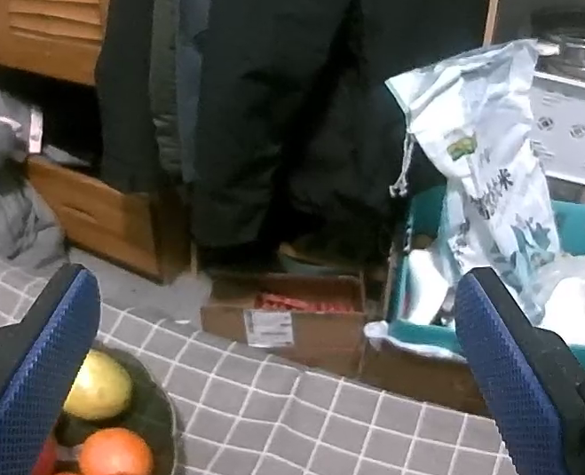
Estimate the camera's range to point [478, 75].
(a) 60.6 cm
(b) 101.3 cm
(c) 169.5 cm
a
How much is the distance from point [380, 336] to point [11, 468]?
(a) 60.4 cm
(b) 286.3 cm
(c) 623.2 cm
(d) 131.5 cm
a
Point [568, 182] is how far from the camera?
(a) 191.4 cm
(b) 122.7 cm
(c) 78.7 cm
c
